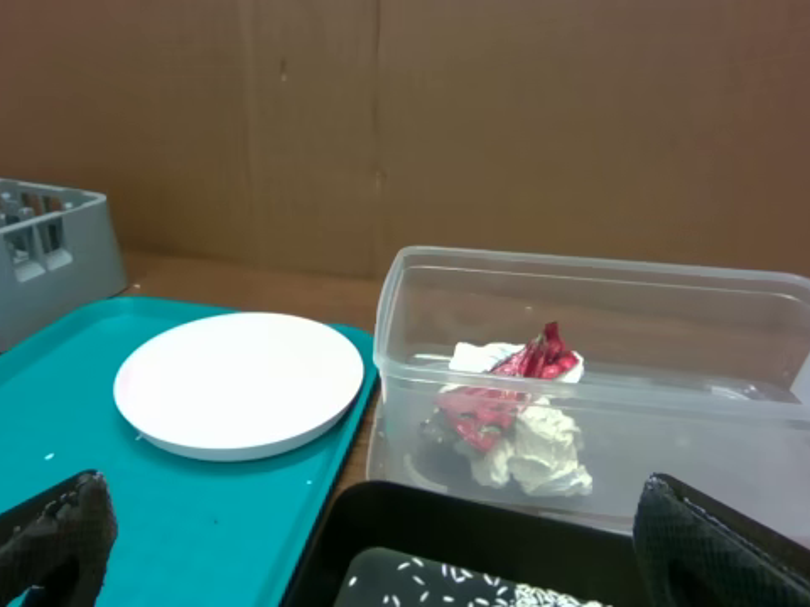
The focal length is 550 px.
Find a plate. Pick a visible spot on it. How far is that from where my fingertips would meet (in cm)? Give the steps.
Where the fingertips would meet: at (370, 501), depth ≈ 9.5 cm
Plate: at (242, 383), depth ≈ 43.3 cm
Forward = object depth − fingertip depth = 43.3 − 9.5 = 33.8 cm
Right of the fingertips ≈ -10.2 cm
Down from the fingertips ≈ 3.1 cm
Distance = √(forward² + right² + down²) = √(33.8² + (-10.2)² + 3.1²) = 35.4 cm
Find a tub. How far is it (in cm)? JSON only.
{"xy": [782, 365], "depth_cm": 41.4}
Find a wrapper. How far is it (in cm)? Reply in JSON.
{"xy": [513, 380], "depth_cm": 27.9}
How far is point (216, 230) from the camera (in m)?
0.675
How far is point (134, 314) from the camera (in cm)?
53.9
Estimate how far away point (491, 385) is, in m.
0.281
